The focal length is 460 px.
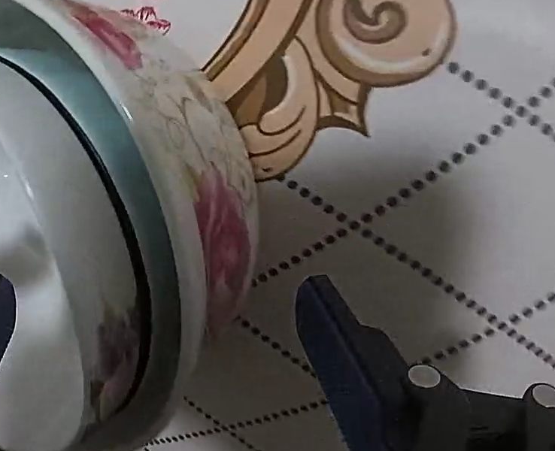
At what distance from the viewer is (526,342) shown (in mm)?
138

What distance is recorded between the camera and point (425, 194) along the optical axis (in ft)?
0.442

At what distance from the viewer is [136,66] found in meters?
0.089

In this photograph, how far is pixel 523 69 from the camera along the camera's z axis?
0.113 meters

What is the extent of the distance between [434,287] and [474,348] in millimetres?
28

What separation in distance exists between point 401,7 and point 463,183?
53mm

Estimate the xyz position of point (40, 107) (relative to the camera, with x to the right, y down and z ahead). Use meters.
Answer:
(-0.046, -0.023, 0.080)

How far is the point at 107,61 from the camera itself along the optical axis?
7.8 centimetres

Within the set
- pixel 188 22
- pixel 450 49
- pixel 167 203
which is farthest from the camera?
pixel 188 22

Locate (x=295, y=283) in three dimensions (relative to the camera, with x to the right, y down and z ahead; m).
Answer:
(0.007, 0.020, 0.159)

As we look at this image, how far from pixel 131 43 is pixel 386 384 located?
3.50 inches

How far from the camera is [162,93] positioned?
9.2 cm

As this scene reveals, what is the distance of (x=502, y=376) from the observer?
144mm

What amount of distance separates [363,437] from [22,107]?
90 millimetres

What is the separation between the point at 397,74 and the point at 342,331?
0.243 feet

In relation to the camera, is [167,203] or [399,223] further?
[399,223]

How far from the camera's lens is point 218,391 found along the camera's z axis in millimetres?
189

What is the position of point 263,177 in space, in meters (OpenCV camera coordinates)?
(-0.004, -0.016, 0.150)

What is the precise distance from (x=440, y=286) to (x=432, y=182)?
1.33 inches

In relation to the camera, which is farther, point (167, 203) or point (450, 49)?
point (450, 49)

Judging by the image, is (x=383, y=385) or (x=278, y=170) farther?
(x=278, y=170)

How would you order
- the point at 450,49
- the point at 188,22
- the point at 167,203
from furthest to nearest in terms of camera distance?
the point at 188,22
the point at 450,49
the point at 167,203

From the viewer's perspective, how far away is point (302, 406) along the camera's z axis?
6.93 inches
